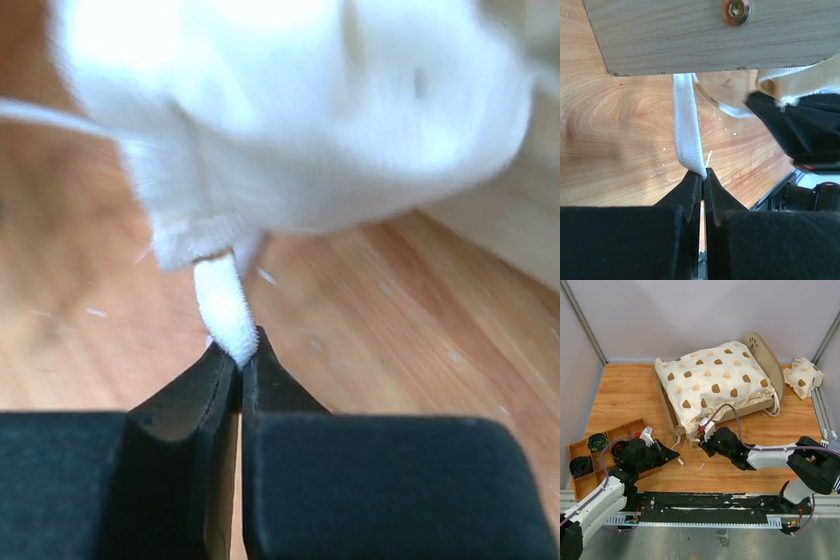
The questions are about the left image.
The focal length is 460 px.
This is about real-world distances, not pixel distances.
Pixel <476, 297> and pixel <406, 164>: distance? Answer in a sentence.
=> As the crow flies, pixel <476, 297> to pixel <406, 164> is 13.9cm.
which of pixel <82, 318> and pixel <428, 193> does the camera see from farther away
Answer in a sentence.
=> As for pixel <82, 318> and pixel <428, 193>, the farther away is pixel <82, 318>.
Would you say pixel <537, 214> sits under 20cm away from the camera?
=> yes
